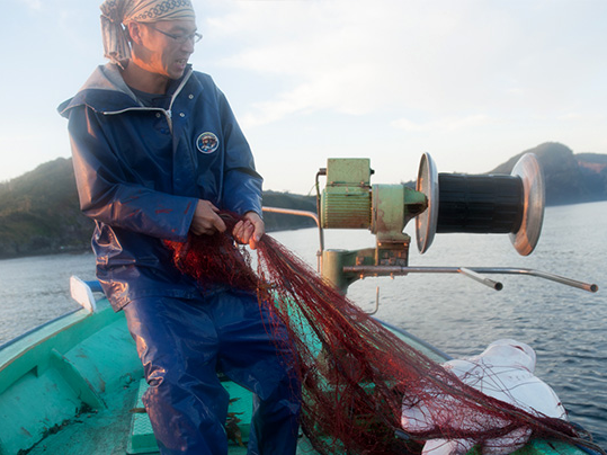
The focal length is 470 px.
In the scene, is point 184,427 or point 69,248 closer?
point 184,427

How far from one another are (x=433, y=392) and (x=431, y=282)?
2013cm

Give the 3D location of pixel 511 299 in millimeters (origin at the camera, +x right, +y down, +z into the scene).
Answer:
(7563, 2596, 16865)

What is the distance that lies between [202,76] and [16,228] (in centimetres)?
6446

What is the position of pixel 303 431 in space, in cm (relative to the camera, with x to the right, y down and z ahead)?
(0, 123, 283)

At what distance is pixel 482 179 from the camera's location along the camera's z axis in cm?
326

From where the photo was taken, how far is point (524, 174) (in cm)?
322

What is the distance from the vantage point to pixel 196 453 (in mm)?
1861

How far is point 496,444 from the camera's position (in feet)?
6.95

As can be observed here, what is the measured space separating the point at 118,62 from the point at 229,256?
1.15m

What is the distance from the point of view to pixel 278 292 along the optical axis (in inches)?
93.0

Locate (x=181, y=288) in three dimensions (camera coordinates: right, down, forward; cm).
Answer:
(-58, 29, 227)

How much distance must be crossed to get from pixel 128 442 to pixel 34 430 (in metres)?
0.69

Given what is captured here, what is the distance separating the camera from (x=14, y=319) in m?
20.0

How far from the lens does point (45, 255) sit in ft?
178

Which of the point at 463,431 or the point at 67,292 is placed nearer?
the point at 463,431

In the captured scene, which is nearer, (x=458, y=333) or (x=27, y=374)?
(x=27, y=374)

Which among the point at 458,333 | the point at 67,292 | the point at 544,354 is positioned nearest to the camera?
the point at 544,354

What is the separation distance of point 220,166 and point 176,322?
910 mm

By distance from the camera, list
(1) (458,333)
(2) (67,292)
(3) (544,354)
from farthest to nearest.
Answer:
(2) (67,292) > (1) (458,333) > (3) (544,354)

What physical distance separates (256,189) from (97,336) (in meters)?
2.81

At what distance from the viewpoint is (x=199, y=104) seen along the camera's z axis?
2.56 meters

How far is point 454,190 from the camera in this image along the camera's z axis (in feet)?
10.6
